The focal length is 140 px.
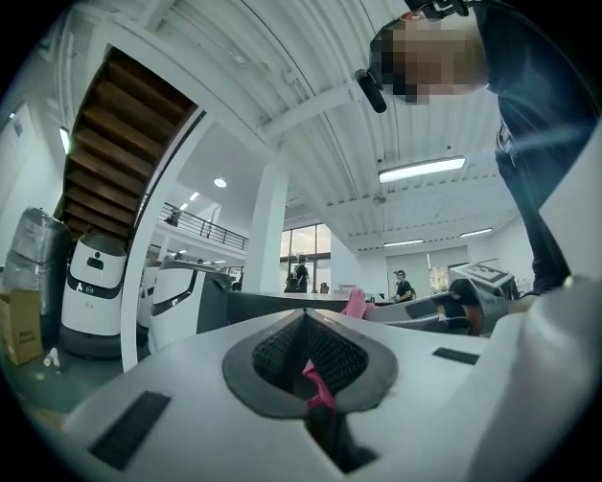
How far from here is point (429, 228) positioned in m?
3.40

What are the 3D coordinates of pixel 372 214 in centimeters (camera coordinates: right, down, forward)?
(167.9, -63.1, 317.0)

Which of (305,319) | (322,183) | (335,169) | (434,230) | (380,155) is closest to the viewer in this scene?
(305,319)

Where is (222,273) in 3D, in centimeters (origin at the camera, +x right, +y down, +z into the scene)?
(-75.7, 31.8, 129.3)

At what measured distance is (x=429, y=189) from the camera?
77.98 inches

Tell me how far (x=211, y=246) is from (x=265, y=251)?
6.13 metres

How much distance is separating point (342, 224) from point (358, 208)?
113.6 centimetres

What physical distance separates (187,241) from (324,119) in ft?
20.98

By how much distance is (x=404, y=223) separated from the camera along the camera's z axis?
346.7 centimetres

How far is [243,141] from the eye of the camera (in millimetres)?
1342

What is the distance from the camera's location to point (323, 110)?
42.41 inches

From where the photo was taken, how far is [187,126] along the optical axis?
1097mm

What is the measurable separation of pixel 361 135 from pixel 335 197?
1.36 meters

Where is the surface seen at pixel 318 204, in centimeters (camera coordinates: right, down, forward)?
(32.2, -66.3, 256.7)

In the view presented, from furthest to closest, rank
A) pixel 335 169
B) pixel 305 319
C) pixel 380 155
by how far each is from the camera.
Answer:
pixel 335 169, pixel 380 155, pixel 305 319

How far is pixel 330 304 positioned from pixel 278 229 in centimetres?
122.0

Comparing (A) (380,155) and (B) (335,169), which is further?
(B) (335,169)

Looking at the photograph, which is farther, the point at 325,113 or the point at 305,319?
the point at 325,113

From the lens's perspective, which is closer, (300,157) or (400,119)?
(400,119)

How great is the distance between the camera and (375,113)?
114.5 centimetres

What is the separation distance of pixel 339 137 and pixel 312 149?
387 mm

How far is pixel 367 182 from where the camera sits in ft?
7.25

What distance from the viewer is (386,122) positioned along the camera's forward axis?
120.5 centimetres
